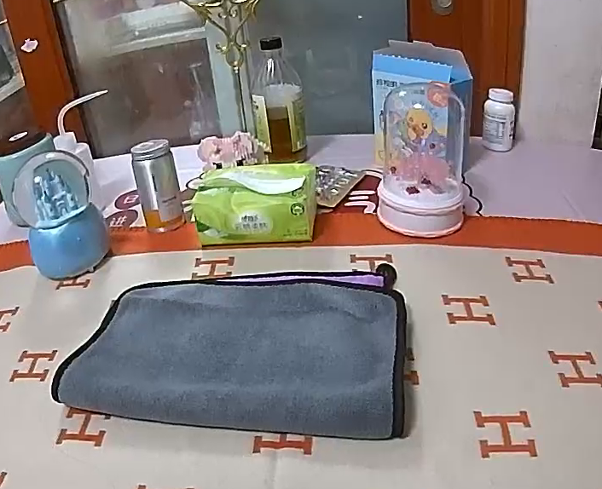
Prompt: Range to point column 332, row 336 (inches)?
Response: 17.4 inches

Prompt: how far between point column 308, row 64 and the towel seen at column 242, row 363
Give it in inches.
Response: 25.1 inches

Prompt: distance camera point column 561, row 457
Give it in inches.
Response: 13.2 inches

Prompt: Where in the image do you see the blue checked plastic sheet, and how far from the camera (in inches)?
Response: I don't see any blue checked plastic sheet in this image.

